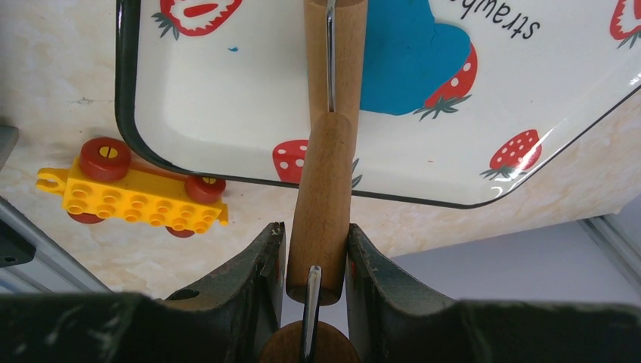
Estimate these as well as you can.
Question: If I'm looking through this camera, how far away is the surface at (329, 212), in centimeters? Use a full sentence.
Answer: The camera is separated from the surface at (329, 212) by 13.4 cm.

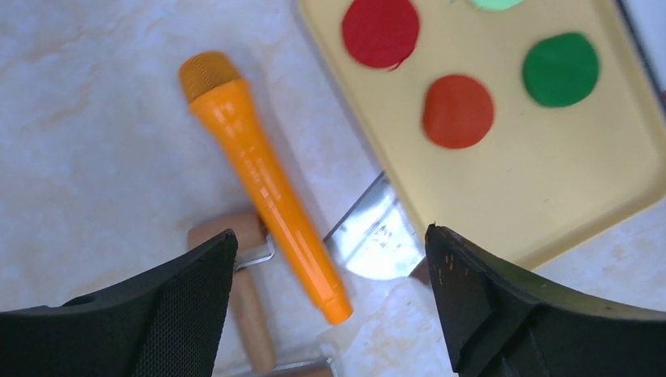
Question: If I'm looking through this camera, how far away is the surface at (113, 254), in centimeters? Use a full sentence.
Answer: The camera is separated from the surface at (113, 254) by 30.5 cm.

